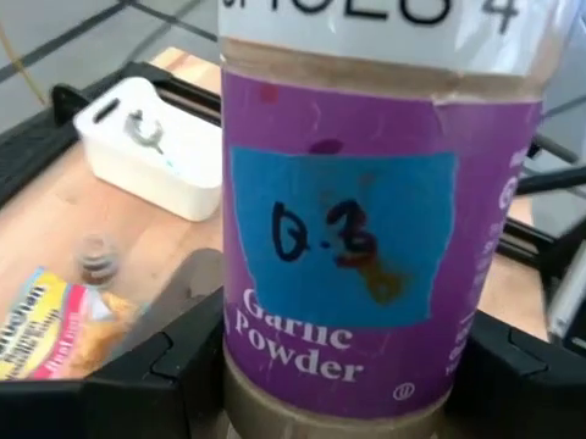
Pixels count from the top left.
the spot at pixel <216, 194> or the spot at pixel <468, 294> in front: spot at pixel <468, 294>
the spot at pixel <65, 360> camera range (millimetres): 335
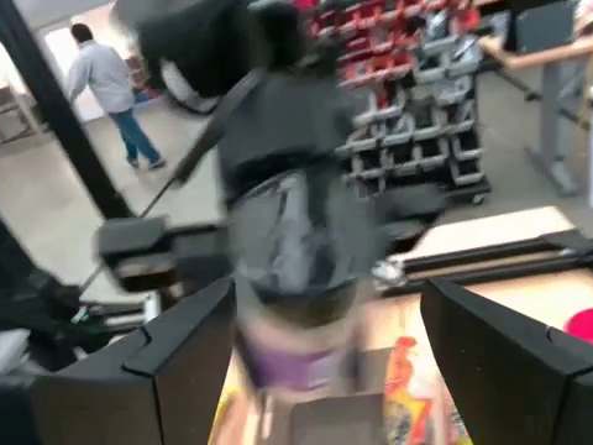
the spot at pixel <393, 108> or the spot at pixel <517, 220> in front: spot at pixel <517, 220>
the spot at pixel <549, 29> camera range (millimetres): 1839
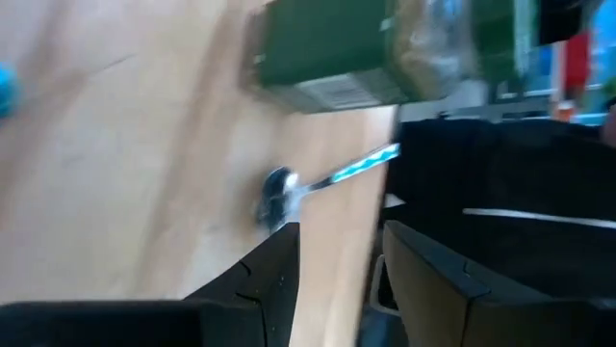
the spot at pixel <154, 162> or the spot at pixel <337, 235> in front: spot at pixel <154, 162>
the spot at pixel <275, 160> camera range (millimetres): 160
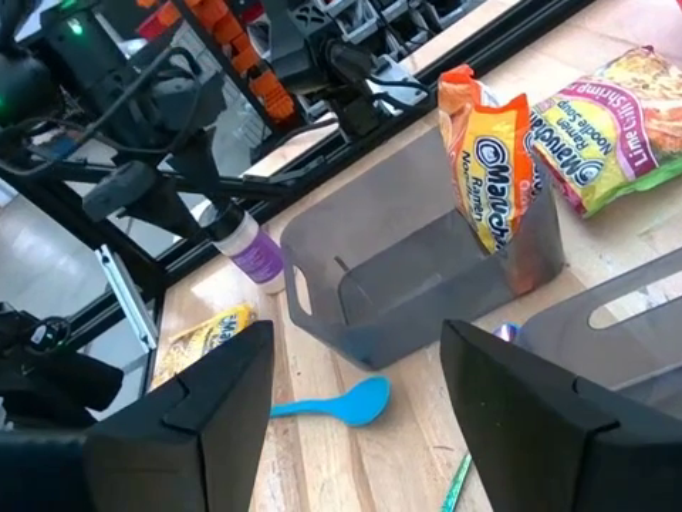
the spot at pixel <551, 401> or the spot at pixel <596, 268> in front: spot at pixel <551, 401>
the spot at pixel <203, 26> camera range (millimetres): 2313
